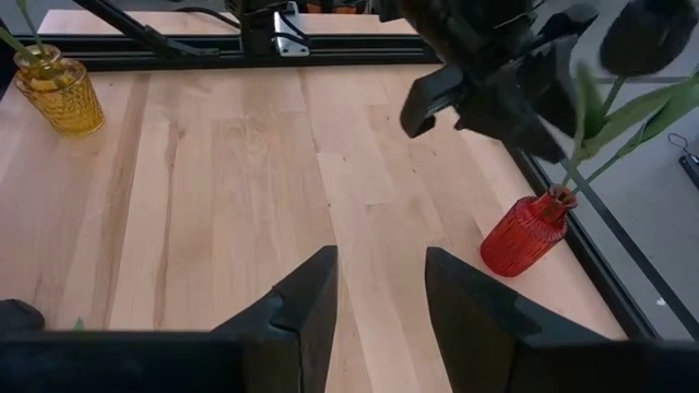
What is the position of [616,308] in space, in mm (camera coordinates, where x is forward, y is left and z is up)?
(404, -306, -127)

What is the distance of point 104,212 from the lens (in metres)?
0.406

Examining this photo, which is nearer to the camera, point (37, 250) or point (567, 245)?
point (37, 250)

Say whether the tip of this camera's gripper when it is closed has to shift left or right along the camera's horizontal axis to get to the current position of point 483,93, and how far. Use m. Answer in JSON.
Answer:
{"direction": "right", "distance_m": 0.084}

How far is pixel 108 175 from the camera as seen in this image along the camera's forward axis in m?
0.437

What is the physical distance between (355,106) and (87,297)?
1.420ft

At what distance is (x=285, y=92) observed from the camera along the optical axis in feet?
1.892

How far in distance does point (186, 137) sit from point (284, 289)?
48.3 centimetres

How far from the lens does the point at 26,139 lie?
45.5 cm

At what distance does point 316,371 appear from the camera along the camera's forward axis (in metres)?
0.070

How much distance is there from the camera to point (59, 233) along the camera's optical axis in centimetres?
38.5

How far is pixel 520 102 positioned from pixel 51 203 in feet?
1.633

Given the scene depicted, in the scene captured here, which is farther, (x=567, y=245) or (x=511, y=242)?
(x=567, y=245)

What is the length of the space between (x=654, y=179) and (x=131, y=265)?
7.916 ft

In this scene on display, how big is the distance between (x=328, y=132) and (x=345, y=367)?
0.327 metres

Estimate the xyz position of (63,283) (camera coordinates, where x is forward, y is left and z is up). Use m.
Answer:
(0.353, 0.291, -0.086)

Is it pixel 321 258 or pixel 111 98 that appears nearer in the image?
pixel 321 258

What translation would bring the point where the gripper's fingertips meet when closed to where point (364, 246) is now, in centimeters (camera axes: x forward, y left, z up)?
(31.4, -0.5, -3.9)

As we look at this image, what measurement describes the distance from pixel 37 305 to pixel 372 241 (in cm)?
34.5

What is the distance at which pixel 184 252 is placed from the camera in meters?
0.389

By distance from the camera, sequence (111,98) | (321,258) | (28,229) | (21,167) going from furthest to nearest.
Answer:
(111,98)
(21,167)
(28,229)
(321,258)

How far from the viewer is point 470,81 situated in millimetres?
252

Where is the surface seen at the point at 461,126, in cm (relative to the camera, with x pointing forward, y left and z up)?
(28.9, -9.0, 5.9)

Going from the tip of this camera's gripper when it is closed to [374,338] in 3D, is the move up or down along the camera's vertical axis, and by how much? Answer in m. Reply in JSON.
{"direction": "down", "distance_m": 0.125}

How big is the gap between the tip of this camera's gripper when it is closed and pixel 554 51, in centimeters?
24.8

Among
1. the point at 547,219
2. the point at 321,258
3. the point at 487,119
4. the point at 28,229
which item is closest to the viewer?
the point at 321,258

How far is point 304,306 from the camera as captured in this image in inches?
2.62
